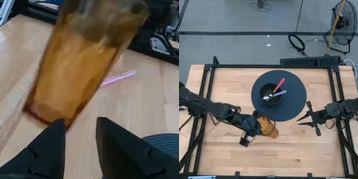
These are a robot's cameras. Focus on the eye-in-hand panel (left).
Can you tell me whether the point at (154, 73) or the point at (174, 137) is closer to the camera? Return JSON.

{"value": "point at (174, 137)"}

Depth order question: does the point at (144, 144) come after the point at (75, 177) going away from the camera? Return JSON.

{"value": false}

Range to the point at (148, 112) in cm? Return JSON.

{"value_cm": 46.0}

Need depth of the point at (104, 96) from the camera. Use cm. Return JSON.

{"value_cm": 45.9}

